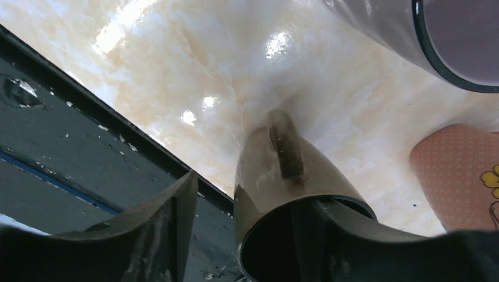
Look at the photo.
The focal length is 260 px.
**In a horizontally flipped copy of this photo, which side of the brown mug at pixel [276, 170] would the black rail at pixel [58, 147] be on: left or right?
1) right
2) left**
1

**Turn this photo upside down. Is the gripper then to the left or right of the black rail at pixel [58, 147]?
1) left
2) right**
1

